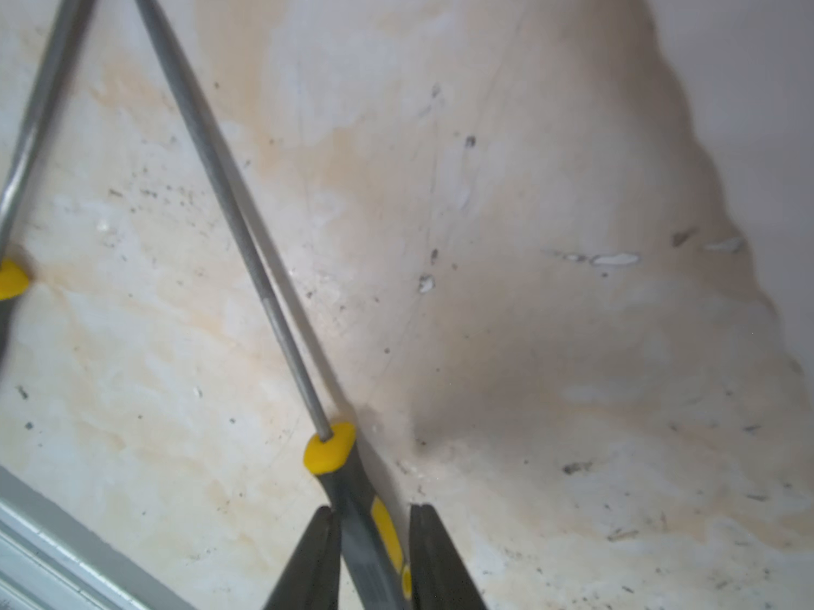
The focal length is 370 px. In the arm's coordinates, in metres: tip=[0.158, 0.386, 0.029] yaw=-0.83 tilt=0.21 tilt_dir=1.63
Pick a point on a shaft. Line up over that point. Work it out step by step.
Shaft: at (186, 91)
Going straight down, the gripper lands at: (387, 464)
Gap right in the image ≈ -0.048 m
Gap up in the image ≈ 0.093 m
Image right, in the arm's axes = (cos(yaw), sin(yaw)) = (cos(-0.83), sin(-0.83)) = (0.675, -0.738)
Image up, in the arm's axes = (-sin(yaw), cos(yaw)) = (0.738, 0.675)
Move = gap right * image right + gap up * image up = -0.048 * (0.675, -0.738) + 0.093 * (0.738, 0.675) = (0.036, 0.098) m
Goal = tip + move = (0.158, 0.386) + (0.036, 0.098) = (0.194, 0.484) m
Distance to move = sqrt(0.036^2 + 0.098^2) = 0.104 m
Lined up before the move (within 0.02 m)? 0.104 >= 0.02, so no
